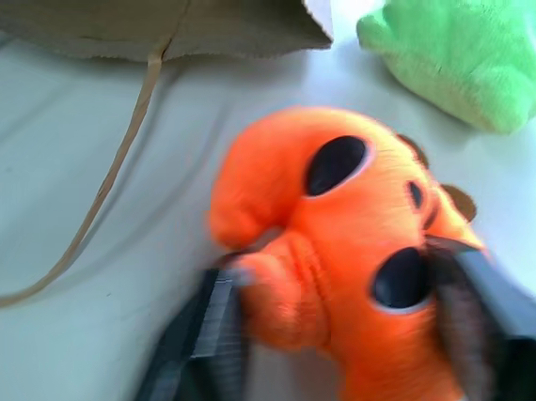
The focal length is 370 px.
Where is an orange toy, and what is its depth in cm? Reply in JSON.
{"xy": [353, 248], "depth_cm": 8.6}
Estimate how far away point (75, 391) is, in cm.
9.7
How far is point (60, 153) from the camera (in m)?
0.127
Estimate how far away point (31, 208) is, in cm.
11.6
